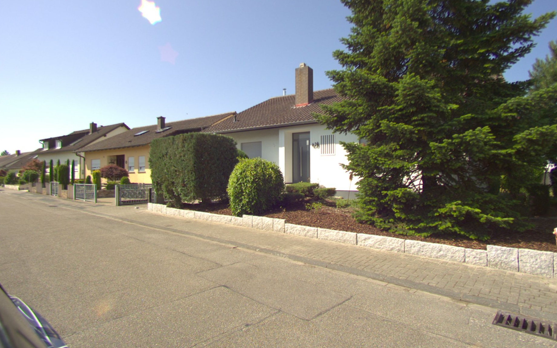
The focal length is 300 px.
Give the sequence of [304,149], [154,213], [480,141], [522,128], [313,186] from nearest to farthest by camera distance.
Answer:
[480,141] → [522,128] → [313,186] → [154,213] → [304,149]

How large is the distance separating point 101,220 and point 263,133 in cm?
826

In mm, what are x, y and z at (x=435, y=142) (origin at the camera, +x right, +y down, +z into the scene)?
(2934, -581, 5648)

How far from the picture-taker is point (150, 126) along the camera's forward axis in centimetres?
3364

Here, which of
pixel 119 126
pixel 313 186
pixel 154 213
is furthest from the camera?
pixel 119 126

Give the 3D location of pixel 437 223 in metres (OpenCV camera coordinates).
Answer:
(3.20, 0.98, 6.09)

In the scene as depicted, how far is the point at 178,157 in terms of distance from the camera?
36.0 feet

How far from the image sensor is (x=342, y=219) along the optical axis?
7859 millimetres

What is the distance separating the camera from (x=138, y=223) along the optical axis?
9.88 meters

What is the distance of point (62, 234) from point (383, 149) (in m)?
8.24

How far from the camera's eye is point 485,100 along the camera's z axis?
632cm

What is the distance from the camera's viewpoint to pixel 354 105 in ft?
23.5

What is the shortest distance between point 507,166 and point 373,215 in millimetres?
2881

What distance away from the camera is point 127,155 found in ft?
86.6

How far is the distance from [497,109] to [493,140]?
0.61 meters

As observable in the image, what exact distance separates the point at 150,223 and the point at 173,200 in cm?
228

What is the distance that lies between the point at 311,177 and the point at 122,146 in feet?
61.9

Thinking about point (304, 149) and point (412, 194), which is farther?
point (304, 149)

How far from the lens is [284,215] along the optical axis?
341 inches

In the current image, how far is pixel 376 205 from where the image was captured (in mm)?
7002

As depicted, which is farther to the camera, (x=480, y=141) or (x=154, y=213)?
(x=154, y=213)

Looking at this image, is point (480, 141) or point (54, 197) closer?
point (480, 141)

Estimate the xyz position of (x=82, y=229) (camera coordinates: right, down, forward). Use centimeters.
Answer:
(-572, 156, 873)
